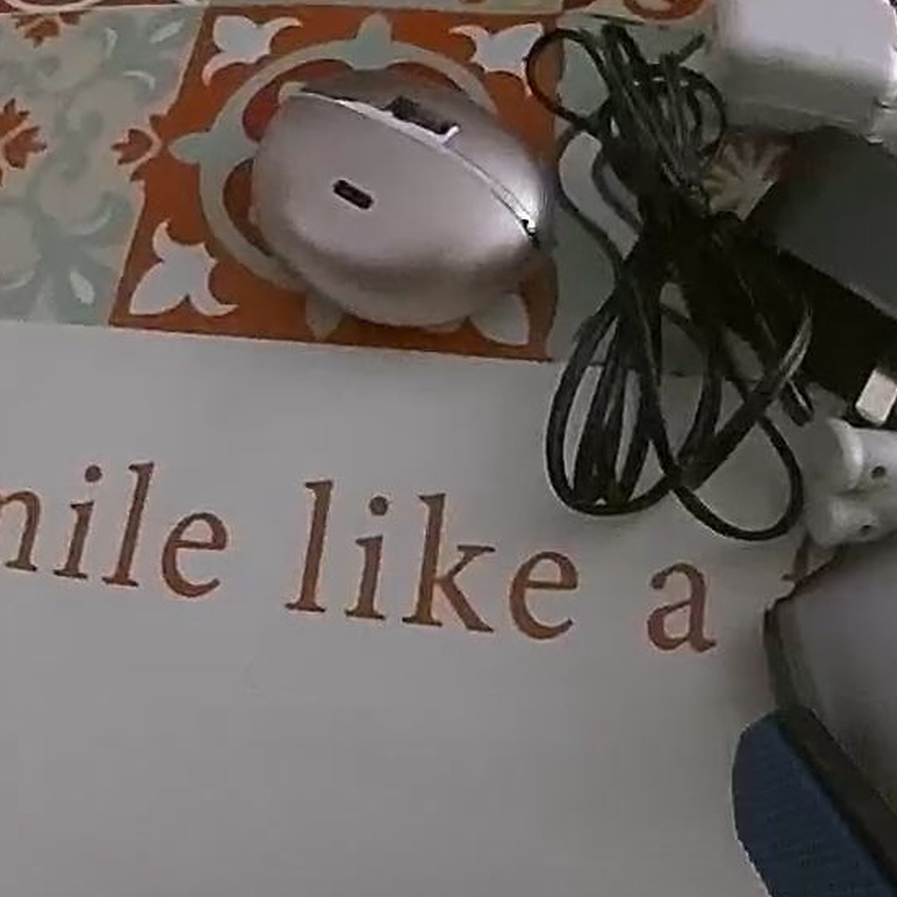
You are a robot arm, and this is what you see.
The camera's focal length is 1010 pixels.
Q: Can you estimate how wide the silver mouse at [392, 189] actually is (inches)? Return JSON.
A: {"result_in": 2.3}
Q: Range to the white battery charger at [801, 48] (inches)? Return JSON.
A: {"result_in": 7.5}
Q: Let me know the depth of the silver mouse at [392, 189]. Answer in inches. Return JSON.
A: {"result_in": 7.3}
